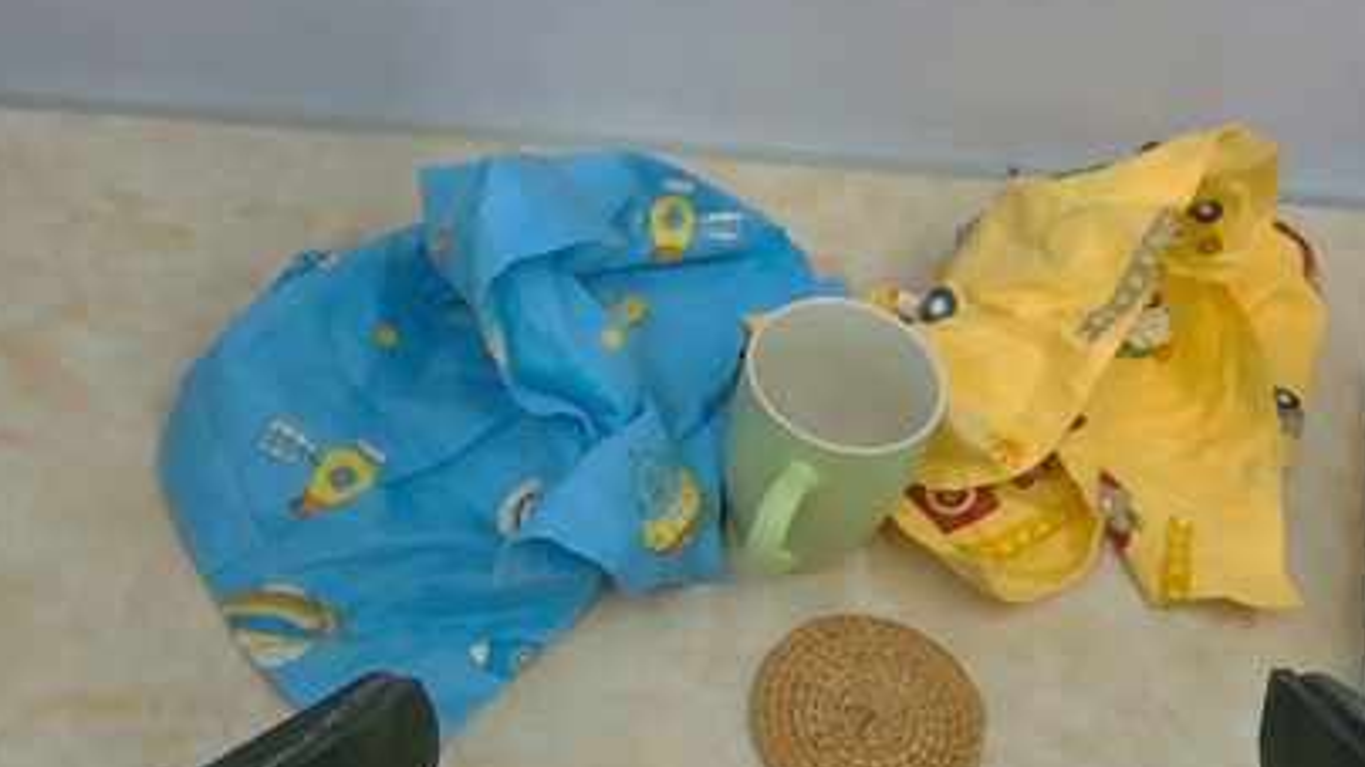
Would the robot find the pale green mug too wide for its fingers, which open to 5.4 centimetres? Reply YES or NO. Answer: YES
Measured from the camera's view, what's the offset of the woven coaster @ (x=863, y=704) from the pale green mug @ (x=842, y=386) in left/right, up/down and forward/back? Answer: 0.8 centimetres right, 13.2 centimetres down and 0.7 centimetres back
